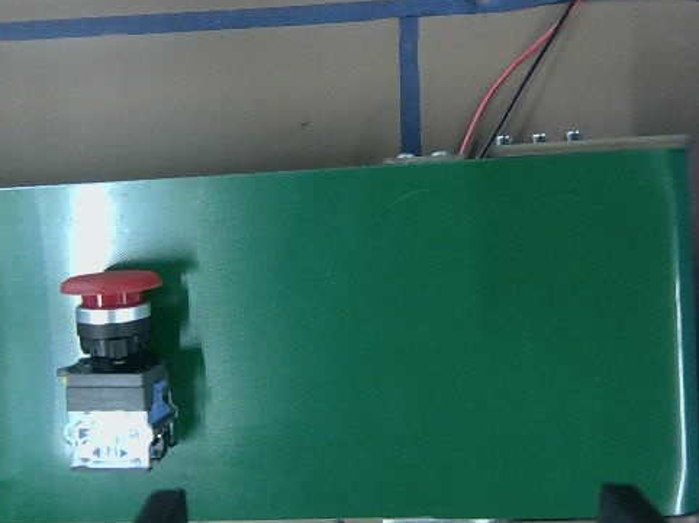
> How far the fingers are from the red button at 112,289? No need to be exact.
That's about 16 cm.
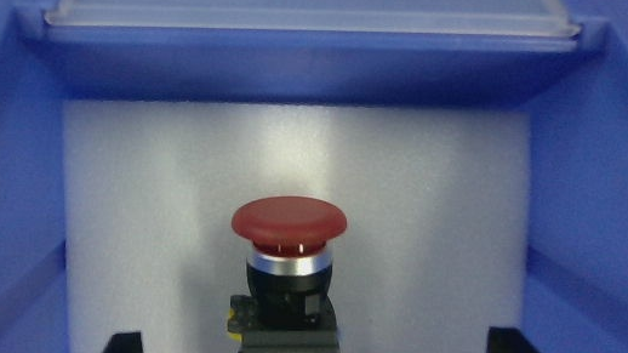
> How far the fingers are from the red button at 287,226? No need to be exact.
That's about 4 cm.
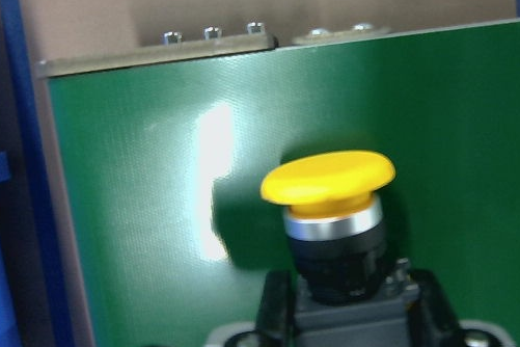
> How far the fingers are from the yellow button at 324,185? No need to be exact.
That's about 5 cm.
